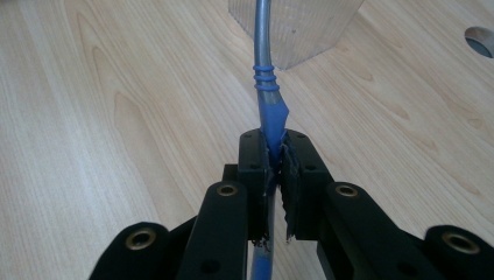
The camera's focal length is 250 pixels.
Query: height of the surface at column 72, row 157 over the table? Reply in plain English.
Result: Its height is 0.0 centimetres.
